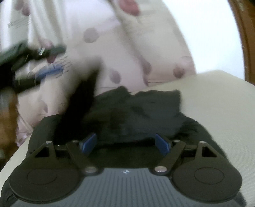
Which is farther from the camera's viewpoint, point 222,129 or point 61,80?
point 61,80

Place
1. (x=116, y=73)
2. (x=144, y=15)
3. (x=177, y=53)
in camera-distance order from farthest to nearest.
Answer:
(x=116, y=73) → (x=177, y=53) → (x=144, y=15)

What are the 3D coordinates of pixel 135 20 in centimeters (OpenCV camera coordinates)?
(2.1, -31.0, 33.3)

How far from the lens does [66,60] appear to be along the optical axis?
1.500 feet

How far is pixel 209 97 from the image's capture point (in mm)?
355

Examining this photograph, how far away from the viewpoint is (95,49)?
17.59 inches

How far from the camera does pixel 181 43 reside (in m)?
0.392

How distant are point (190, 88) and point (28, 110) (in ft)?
3.091

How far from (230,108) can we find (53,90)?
0.812 metres

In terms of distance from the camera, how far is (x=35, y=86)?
6.30 inches

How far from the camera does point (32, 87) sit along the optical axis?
154 mm

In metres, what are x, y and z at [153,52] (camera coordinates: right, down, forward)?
(0.092, -0.219, 0.416)

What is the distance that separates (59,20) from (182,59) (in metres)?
0.575

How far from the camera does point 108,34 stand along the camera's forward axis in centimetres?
41.2

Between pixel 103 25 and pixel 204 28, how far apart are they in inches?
17.37

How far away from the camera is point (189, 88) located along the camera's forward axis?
0.429m

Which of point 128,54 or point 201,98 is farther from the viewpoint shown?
point 128,54

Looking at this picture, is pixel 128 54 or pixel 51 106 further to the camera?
pixel 51 106

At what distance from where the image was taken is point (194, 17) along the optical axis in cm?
33.6

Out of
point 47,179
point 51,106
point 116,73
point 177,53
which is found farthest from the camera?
point 51,106

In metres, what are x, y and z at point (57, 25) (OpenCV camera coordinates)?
(-0.320, -0.375, 0.356)

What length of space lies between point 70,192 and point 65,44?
0.565 metres
